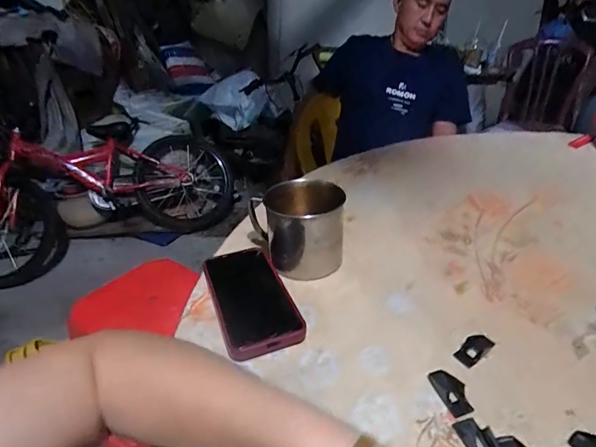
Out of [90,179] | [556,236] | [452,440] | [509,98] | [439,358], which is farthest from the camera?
[509,98]

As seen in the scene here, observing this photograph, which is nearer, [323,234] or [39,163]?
[323,234]

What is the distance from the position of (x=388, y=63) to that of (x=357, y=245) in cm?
110.6

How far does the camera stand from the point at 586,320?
1.343 ft

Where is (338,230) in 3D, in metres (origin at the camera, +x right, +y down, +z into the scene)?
(0.047, 0.008, 0.459)

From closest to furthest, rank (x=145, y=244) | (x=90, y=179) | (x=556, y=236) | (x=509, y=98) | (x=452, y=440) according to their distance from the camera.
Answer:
(x=452, y=440)
(x=556, y=236)
(x=90, y=179)
(x=145, y=244)
(x=509, y=98)

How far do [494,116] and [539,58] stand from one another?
0.46 meters

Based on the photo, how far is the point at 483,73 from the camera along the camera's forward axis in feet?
6.33

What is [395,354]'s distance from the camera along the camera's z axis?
0.38 meters

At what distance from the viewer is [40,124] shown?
1.45 m

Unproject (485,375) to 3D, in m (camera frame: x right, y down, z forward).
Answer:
(0.167, 0.135, 0.357)

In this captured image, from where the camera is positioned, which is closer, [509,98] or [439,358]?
[439,358]

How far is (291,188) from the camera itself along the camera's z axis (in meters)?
0.50

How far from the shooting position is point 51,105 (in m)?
1.39

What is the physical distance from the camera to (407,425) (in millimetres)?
319

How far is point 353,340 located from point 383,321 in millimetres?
45

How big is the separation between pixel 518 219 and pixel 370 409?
39.6cm

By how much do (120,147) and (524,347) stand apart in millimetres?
1745

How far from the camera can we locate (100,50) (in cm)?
160.4

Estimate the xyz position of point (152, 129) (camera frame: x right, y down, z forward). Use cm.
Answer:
(-70.8, -45.6, 195.1)

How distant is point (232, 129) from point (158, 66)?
1.938 ft

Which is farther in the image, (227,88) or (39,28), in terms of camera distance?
(227,88)

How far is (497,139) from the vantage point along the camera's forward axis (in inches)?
36.01
